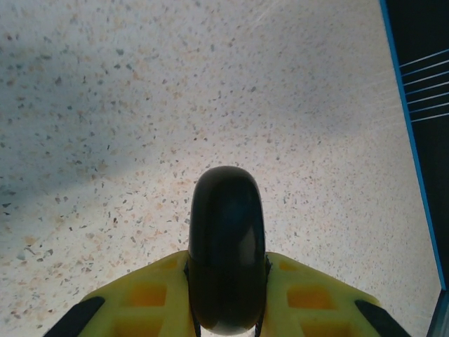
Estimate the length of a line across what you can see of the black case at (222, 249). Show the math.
True size ~ 2.0 cm
Endpoints: (188, 249), (264, 249)
Apparent size = 264 - 188 = 76 px
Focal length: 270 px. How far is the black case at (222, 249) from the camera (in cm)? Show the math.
Depth = focal length * true size / apparent size = 270 * 2.0 / 76 = 7.1 cm
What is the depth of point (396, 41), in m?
0.525
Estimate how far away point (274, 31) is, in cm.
25.3
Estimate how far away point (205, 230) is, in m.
0.069
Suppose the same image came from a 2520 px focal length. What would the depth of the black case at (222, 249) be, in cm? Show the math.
Depth = focal length * true size / apparent size = 2520 * 2.0 / 76 = 66.3 cm
